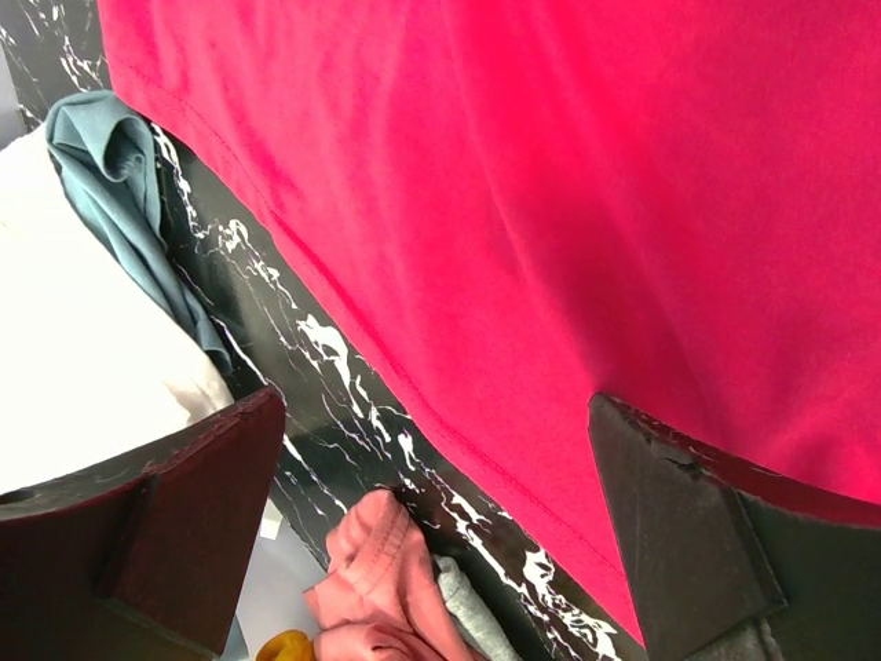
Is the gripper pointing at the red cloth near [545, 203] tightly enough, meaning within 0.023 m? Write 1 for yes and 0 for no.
0
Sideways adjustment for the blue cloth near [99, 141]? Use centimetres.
left: 18.6 cm
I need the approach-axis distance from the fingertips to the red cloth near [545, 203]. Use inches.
1.3 in
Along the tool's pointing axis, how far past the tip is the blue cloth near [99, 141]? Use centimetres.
18.5 cm
